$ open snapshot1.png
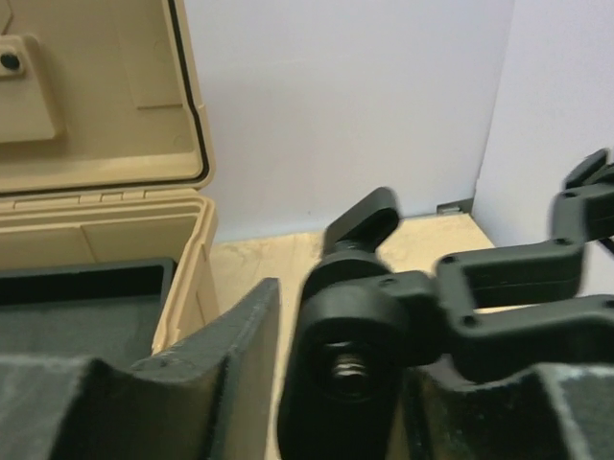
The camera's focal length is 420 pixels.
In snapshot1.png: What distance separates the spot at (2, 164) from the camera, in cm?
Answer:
~39 cm
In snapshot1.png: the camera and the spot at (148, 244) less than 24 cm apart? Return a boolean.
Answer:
false
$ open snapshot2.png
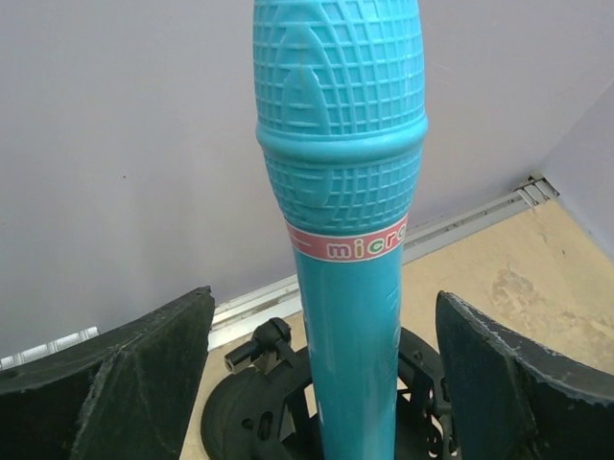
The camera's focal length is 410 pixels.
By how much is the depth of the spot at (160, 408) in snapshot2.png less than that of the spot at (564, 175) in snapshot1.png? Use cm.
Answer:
35 cm
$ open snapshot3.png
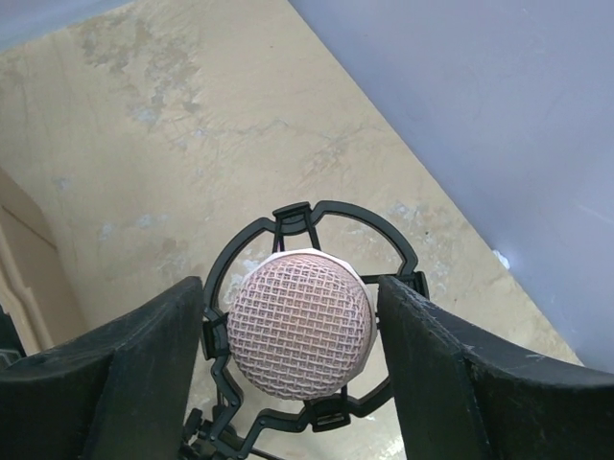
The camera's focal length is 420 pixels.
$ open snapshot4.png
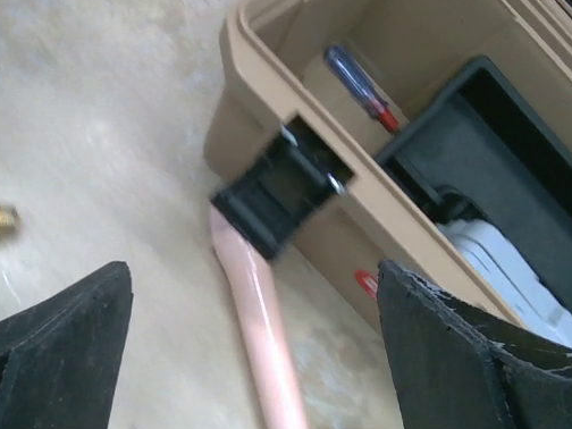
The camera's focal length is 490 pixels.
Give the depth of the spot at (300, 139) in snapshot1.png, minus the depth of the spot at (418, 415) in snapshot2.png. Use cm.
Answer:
39 cm
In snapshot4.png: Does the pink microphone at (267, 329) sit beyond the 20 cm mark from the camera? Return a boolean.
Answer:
true
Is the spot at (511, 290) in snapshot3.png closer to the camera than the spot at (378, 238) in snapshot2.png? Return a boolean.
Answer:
false
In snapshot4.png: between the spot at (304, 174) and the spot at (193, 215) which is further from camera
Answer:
the spot at (193, 215)
